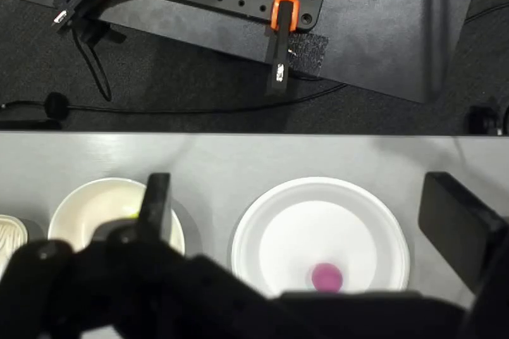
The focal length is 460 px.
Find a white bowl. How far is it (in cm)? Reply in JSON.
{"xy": [316, 221], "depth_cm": 62.8}
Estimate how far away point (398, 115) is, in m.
1.409
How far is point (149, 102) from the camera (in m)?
1.498
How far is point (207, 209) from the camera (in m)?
0.648
